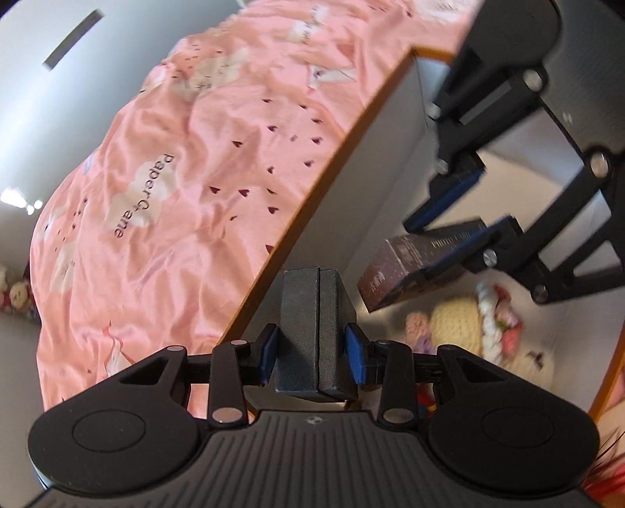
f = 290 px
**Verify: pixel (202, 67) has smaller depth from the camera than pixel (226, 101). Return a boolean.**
false

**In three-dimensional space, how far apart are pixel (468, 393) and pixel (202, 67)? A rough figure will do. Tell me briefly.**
The straight-line distance between pixel (468, 393) and pixel (202, 67) is 806 mm.

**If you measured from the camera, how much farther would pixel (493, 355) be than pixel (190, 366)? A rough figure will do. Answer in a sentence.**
Seen from the camera, pixel (493, 355) lies further off than pixel (190, 366) by about 52 mm.

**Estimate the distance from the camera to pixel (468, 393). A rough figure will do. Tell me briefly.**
In camera coordinates, pixel (468, 393) has a depth of 63 mm.

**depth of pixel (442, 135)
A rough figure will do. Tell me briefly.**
The scene depth at pixel (442, 135) is 121 mm.

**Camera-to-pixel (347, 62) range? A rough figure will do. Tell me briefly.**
Pixel (347, 62) appears at a camera distance of 383 mm.

